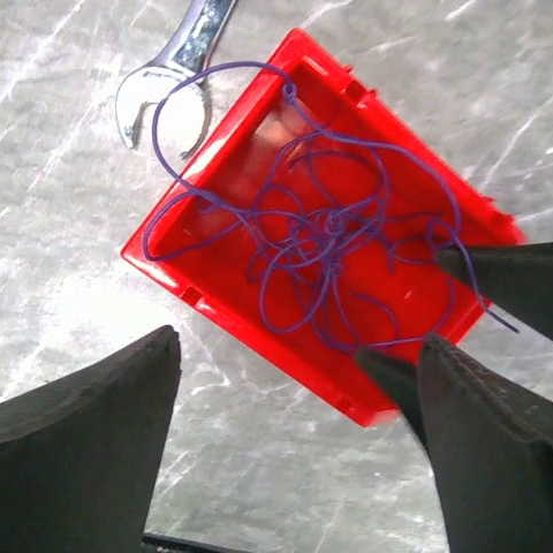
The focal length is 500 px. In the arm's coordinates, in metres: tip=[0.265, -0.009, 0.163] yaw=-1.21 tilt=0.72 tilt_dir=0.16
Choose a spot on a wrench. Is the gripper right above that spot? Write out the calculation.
Wrench: at (180, 60)
Spot straight below the gripper: (265, 262)
Error right in the image ≈ -0.045 m
Error up in the image ≈ 0.110 m
Image right, in the arm's axes = (cos(yaw), sin(yaw)) = (cos(-1.21), sin(-1.21)) = (0.353, -0.936)
Image up, in the arm's axes = (-sin(yaw), cos(yaw)) = (0.936, 0.353)
Move = error right · image right + error up · image up = -0.045 · (0.353, -0.936) + 0.110 · (0.936, 0.353) = (0.087, 0.081) m
Target = tip + move = (0.265, -0.009) + (0.087, 0.081) = (0.352, 0.072) m
Distance to move = √(0.087² + 0.081²) = 0.119 m
Lined up (within 0.02 m)? 0.119 ≥ 0.02, so no
